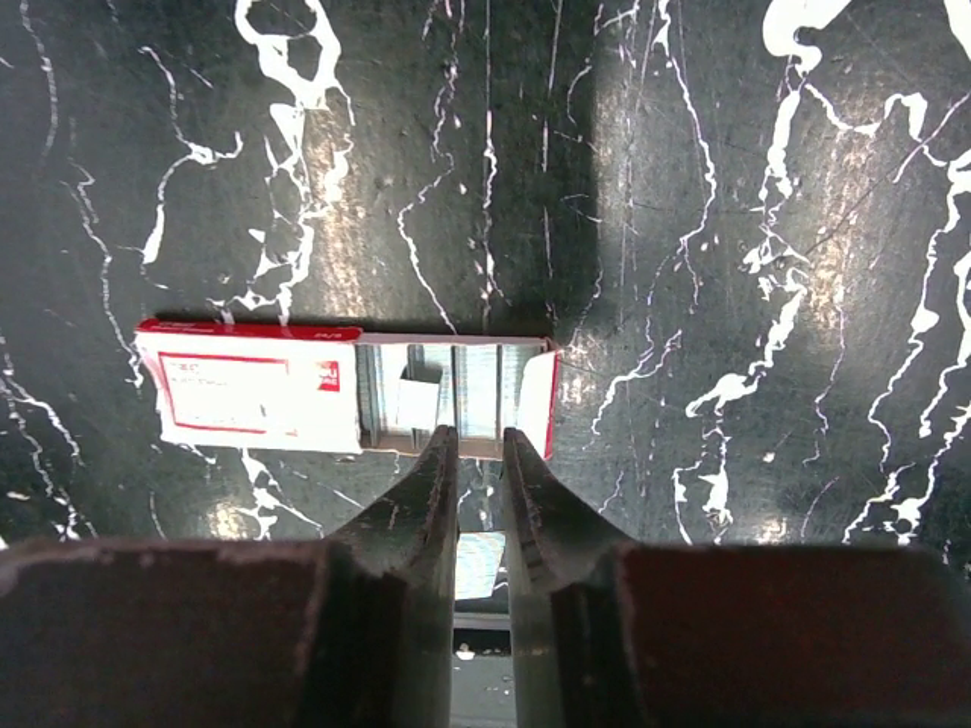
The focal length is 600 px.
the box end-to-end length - 5 in.
